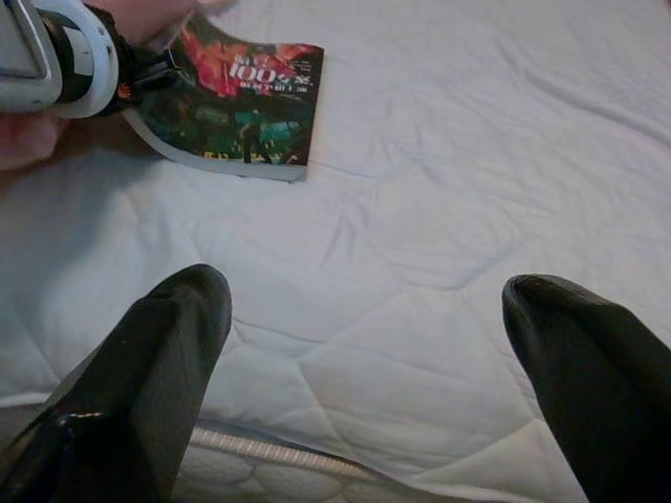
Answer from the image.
| the surface at (201, 248)-to-surface at (495, 161) depth gap | 9cm |
| how much farther the surface at (442, 111) is than the surface at (122, 296) | 14cm |
| range to the surface at (478, 72) | 47cm |
